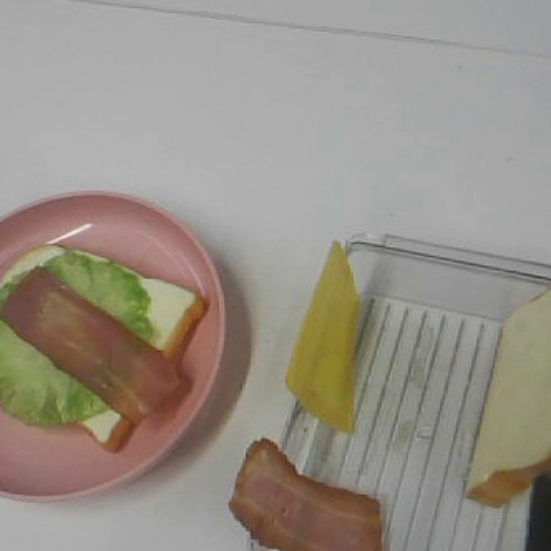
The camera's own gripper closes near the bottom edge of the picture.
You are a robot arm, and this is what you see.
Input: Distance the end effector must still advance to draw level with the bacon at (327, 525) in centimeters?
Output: 28.0 centimeters.
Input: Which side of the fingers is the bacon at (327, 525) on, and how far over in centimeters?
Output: Right by 7.0 centimeters.
